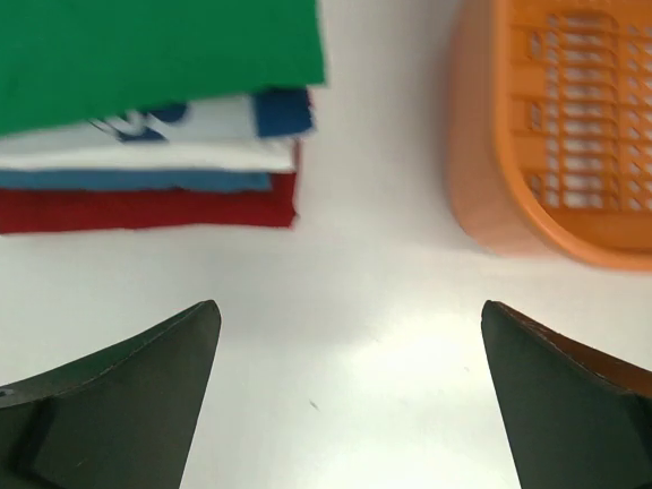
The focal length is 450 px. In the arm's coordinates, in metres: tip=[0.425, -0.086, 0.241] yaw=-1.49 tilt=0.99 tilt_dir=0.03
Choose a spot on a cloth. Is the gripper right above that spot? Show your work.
Cloth: at (83, 50)
Going straight down, the gripper lands at: (330, 308)
Error right in the picture ≈ -0.148 m
Error up in the picture ≈ 0.149 m
Picture right, in the arm's axes = (cos(yaw), sin(yaw)) = (cos(-1.49), sin(-1.49)) = (0.081, -0.997)
Picture up, in the arm's axes = (-sin(yaw), cos(yaw)) = (0.997, 0.081)
Move = error right × picture right + error up × picture up = -0.148 × (0.081, -0.997) + 0.149 × (0.997, 0.081) = (0.137, 0.160) m
Goal = tip + move = (0.425, -0.086) + (0.137, 0.160) = (0.562, 0.074) m
Length of the move = √(0.137² + 0.160²) = 0.211 m
Lined up (within 0.02 m)? 0.211 ≥ 0.02, so no
